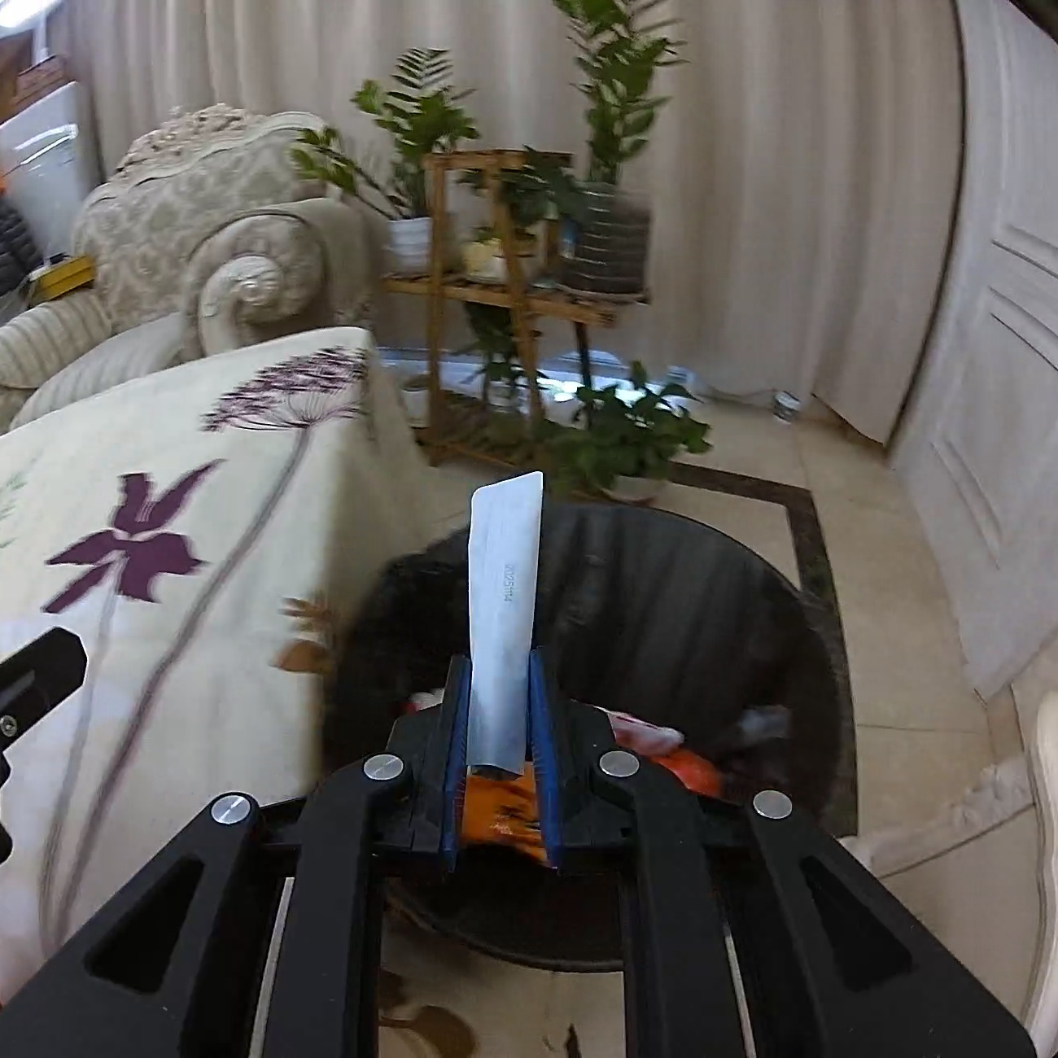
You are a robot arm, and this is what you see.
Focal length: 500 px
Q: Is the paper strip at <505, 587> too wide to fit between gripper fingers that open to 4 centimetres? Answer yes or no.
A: no
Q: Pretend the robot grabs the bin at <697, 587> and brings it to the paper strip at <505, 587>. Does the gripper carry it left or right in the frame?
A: left
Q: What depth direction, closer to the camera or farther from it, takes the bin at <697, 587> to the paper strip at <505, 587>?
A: closer
